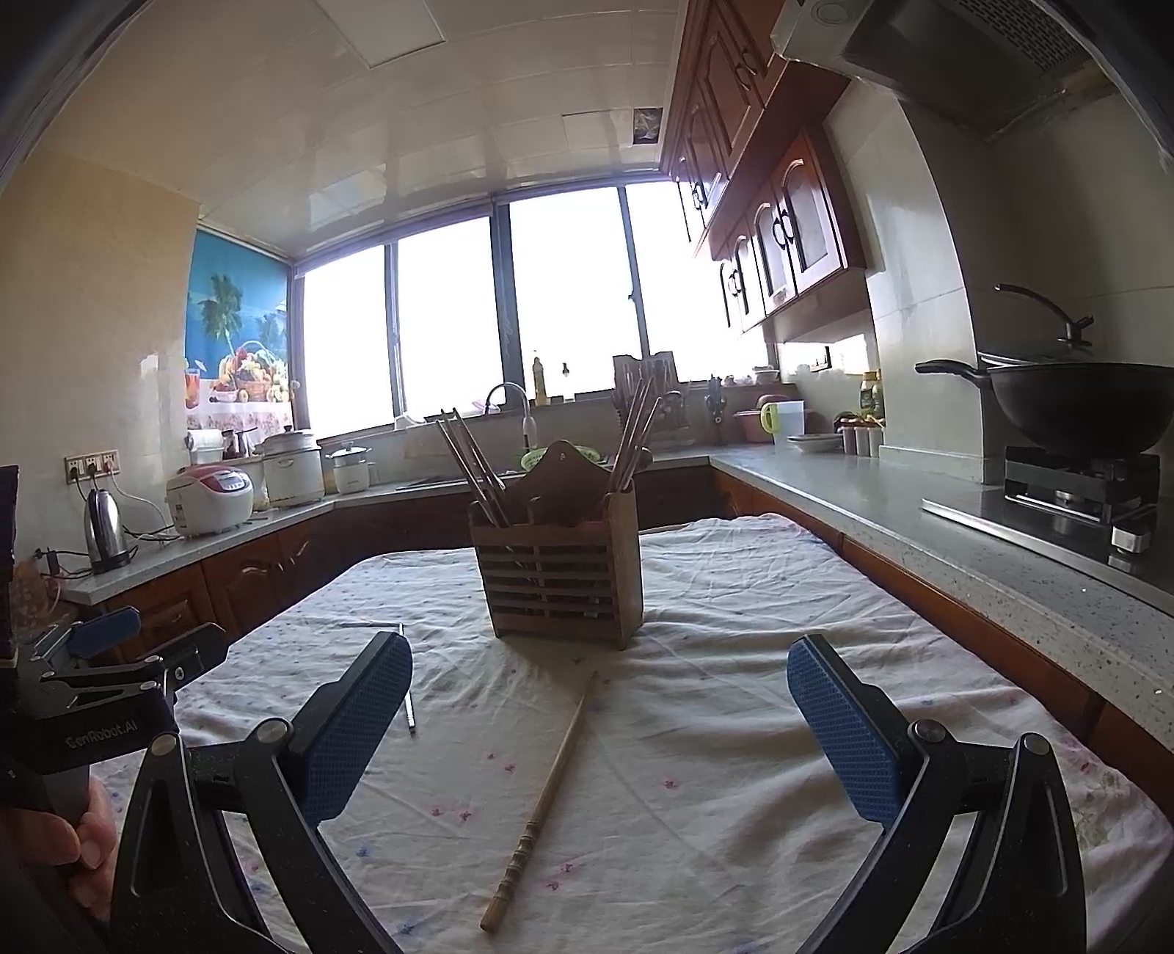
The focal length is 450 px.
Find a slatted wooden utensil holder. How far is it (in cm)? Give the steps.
Position in the image: (556, 581)
Edges: (484, 583), (640, 566)
Span in pixels = √((640 − 484)² + (583 − 566)²) = 157 px
Real span ≈ 15.7 cm
Depth = focal length × real span ÷ span in pixels = 450 × 15.7 ÷ 157 = 45.0 cm
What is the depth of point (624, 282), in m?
2.30
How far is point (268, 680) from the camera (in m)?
0.34
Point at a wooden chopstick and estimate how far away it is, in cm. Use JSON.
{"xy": [532, 826], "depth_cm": 19.2}
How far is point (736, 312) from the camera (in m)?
1.98
